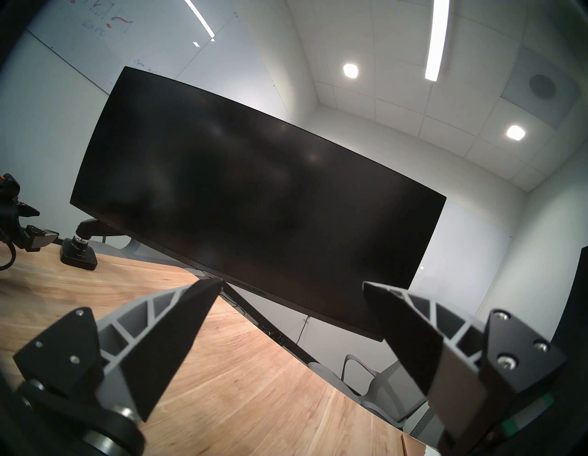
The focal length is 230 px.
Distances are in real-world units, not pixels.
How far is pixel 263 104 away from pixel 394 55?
1.451 metres

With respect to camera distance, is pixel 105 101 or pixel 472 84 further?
pixel 472 84

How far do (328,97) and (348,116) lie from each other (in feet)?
1.288

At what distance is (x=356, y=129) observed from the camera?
2.998 meters

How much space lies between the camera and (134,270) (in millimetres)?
673

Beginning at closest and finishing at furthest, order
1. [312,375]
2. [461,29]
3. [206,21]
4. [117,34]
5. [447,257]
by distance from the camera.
[312,375], [117,34], [461,29], [206,21], [447,257]

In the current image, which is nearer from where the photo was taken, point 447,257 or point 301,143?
point 301,143

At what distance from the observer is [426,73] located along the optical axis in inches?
65.75

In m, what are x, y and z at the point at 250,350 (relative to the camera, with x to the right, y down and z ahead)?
(-0.126, 0.404, 0.679)

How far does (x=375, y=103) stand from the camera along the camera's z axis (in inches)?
101.40

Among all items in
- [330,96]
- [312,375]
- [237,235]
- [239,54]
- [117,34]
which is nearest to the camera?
[237,235]

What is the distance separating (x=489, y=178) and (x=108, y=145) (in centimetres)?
328.0

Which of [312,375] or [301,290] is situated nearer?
[301,290]

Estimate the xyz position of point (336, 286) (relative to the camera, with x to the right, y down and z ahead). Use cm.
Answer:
(9.6, 13.3, 46.2)

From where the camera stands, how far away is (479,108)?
5.541 ft

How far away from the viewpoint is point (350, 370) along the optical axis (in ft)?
7.477

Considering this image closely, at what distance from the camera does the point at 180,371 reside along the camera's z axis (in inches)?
16.71

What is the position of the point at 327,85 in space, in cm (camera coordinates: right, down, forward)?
(49.5, -182.4, 282.6)

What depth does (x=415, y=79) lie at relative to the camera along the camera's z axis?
1.910 metres

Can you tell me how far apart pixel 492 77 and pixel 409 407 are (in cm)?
236.0

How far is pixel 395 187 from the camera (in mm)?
473

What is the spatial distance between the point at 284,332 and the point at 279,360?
2.078 m

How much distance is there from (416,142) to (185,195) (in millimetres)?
3013
